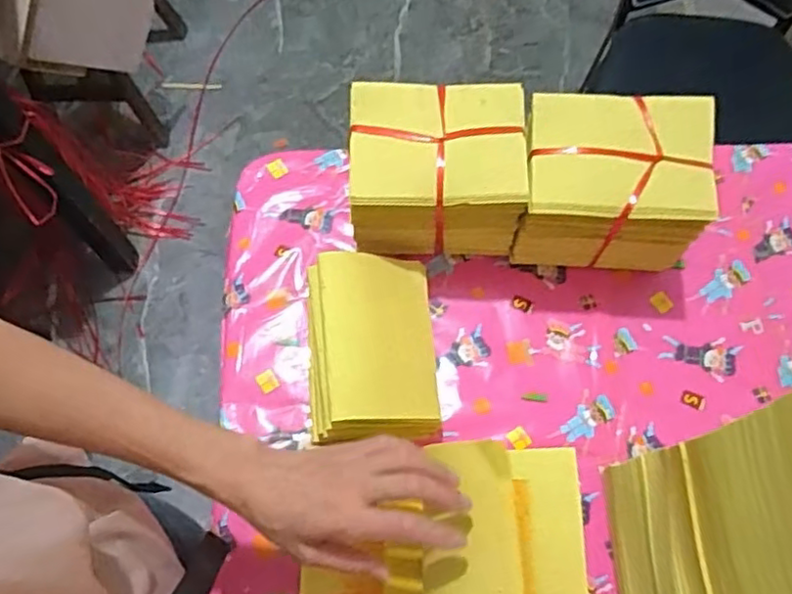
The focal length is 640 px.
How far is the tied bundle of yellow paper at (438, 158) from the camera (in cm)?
63.2
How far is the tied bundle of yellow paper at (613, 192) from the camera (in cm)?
63.1
